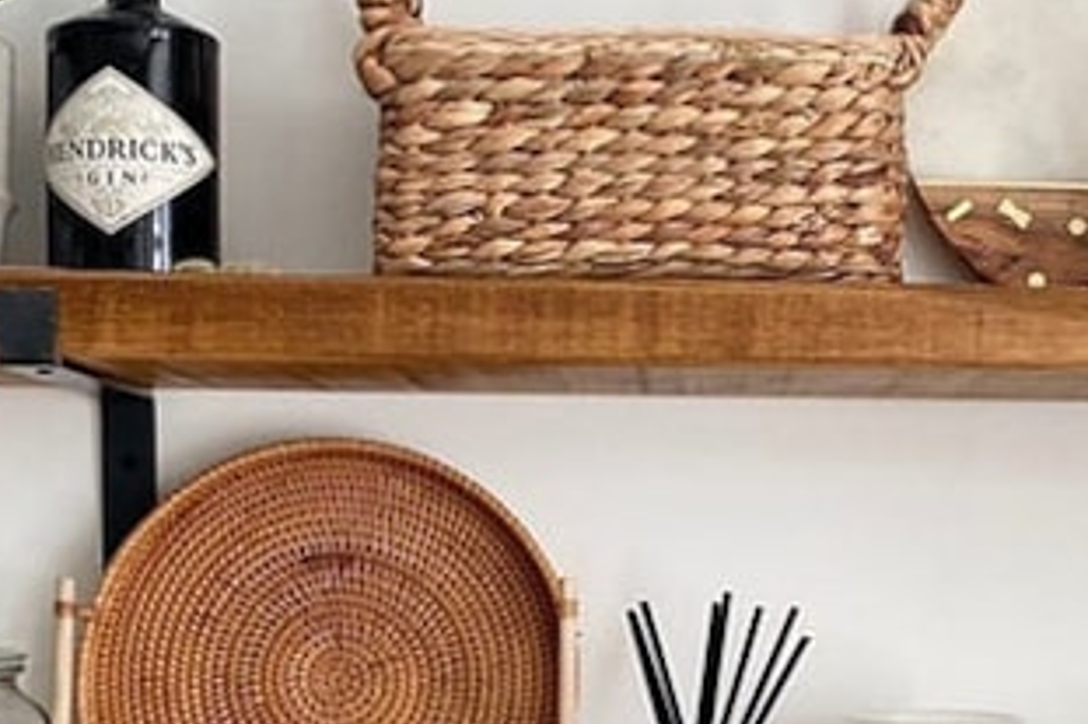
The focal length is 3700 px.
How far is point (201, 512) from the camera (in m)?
2.01
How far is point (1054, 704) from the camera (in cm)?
205.9
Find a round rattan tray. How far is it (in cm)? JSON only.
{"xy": [341, 669], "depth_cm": 201.4}
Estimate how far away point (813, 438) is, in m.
2.05
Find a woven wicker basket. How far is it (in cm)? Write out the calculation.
Pixel: (634, 145)
Opposite edges: (383, 138), (900, 152)
Span in pixels = √((900 - 383)² + (152 - 138)²) = 517 px
True span ≈ 26.2 cm
Distance = focal length × true span / span in pixels = 3700 × 26.2 / 517 = 187.5 cm
